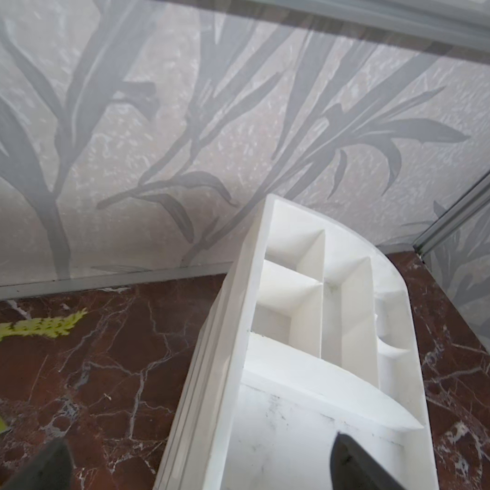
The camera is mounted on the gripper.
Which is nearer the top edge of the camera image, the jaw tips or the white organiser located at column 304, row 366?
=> The white organiser located at column 304, row 366.
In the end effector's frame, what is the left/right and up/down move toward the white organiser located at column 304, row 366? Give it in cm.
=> 7 centimetres right, 6 centimetres down.
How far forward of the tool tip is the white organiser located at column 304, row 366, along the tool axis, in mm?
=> ~105 millimetres.
